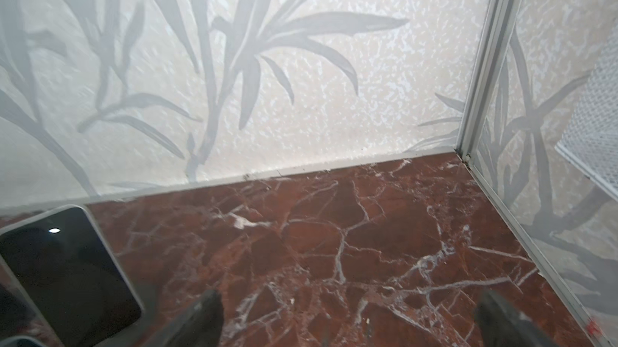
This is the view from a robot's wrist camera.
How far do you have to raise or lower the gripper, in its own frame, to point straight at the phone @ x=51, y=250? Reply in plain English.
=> For the arm to point straight at the phone @ x=51, y=250, its up/down shift in the gripper's own frame is 4.4 in down.
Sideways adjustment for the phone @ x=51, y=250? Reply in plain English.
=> The lateral shift required before the jaws line up with the phone @ x=51, y=250 is 11.8 in left.
